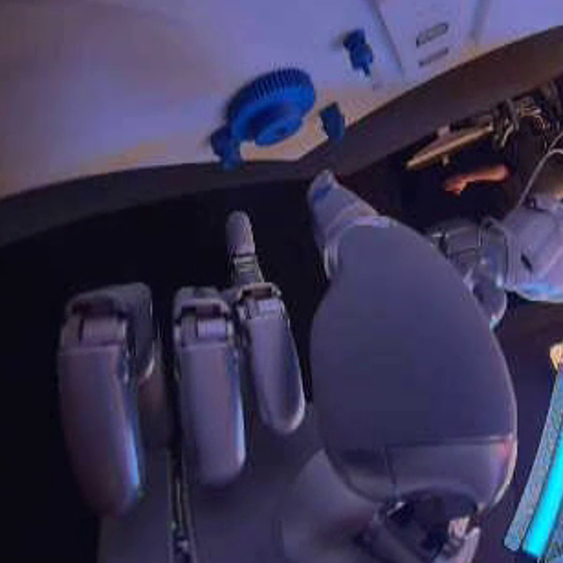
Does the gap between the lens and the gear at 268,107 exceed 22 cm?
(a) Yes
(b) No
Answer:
(b)
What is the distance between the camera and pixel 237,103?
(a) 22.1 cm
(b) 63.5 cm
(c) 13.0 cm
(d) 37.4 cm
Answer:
(c)
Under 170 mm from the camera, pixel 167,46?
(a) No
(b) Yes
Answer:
(b)
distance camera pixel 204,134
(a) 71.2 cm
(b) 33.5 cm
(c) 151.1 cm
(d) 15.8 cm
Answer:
(d)
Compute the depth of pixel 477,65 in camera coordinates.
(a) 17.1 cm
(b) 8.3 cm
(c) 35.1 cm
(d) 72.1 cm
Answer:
(a)
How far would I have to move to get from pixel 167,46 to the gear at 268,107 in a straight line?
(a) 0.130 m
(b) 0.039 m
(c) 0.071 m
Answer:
(c)
